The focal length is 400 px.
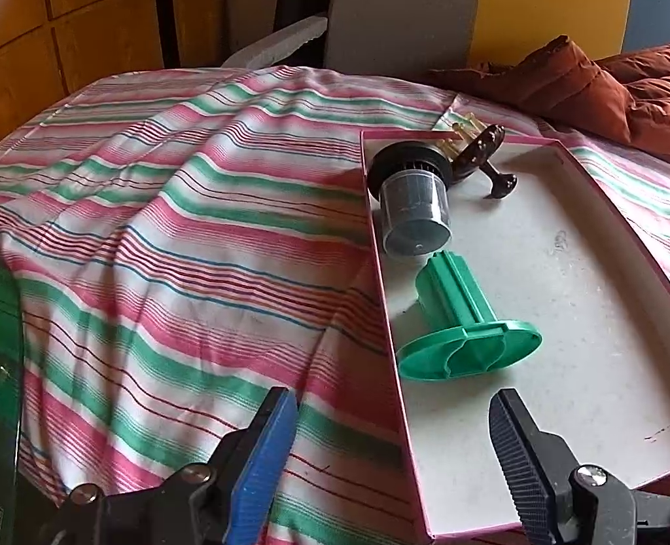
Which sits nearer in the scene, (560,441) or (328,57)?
(560,441)

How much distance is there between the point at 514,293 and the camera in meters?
0.23

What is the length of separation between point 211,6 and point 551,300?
1419 millimetres

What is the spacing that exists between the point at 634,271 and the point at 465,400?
0.17 metres

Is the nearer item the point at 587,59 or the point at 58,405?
the point at 58,405

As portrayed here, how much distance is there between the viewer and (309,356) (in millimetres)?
209

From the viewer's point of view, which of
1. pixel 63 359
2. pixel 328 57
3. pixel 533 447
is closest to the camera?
pixel 533 447

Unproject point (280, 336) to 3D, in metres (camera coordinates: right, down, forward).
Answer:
(-0.031, 0.035, 0.220)

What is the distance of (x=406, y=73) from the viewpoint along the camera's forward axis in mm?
950

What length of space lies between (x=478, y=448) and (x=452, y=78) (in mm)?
474

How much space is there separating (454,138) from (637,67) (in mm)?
576

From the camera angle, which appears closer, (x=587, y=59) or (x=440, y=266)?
(x=440, y=266)

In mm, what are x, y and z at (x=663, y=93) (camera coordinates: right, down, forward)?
(491, -289, 420)

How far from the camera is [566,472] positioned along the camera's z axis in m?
0.07

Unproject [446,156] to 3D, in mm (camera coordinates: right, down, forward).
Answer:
(74, -80, 257)

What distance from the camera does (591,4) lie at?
0.66 metres

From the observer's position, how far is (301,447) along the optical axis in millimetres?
171

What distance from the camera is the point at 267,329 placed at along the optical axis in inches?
8.83

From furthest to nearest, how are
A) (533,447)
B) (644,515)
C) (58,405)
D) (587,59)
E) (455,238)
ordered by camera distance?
(587,59) → (455,238) → (58,405) → (533,447) → (644,515)

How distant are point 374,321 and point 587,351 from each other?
12.8cm

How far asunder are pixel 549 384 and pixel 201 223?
266 mm

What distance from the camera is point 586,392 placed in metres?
0.18

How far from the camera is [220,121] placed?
1.412ft
